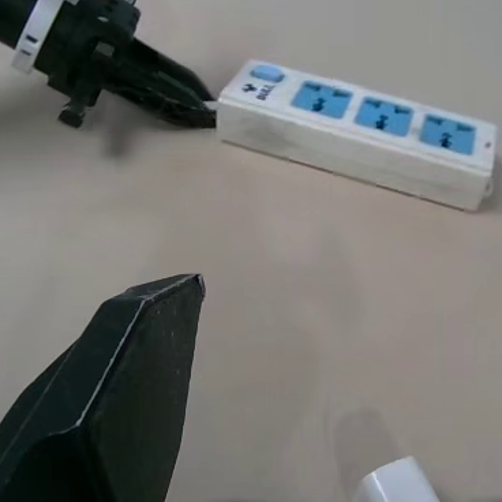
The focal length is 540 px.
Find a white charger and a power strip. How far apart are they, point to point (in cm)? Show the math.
White charger: at (394, 497), depth ≈ 18.6 cm
Power strip: at (358, 133), depth ≈ 33.4 cm
Gap in the image plane ≈ 15.5 cm
Depth gap = 33.4 − 18.6 = 14.8 cm
Straight-line distance = √(gap in the image plane² + depth gap²) = √(15.5² + 14.8²) = 21.4 cm
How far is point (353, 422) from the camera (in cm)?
23.5
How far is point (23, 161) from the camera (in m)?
0.317
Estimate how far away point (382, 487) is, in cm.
18.8
